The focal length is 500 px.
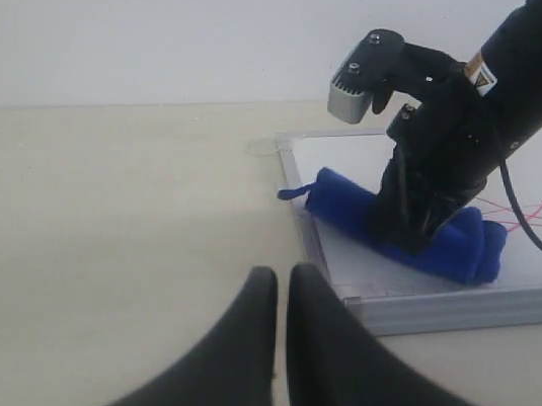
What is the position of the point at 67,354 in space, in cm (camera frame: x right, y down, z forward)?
(-13.6, 10.1, 34.2)

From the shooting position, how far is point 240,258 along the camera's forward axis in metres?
0.418

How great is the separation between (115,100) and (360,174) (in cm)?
37.0

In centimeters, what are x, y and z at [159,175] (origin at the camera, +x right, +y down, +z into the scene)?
(-11.8, -2.9, 53.3)

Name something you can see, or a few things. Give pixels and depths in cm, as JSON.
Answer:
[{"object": "cloth", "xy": [455, 248], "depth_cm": 37.5}]

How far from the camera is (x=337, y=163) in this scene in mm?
540

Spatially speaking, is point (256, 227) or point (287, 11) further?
point (287, 11)

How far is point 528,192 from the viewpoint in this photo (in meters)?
0.490

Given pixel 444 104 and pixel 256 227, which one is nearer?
pixel 444 104

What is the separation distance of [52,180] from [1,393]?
0.256 metres

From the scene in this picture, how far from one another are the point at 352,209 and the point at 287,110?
30.7 centimetres

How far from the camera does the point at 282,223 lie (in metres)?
0.455

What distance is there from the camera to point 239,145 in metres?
0.593

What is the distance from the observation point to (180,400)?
0.204ft

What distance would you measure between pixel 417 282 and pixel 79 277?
26.5cm

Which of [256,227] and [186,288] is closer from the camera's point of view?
[186,288]

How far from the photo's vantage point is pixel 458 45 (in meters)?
0.702

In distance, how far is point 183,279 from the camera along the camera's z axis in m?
0.399
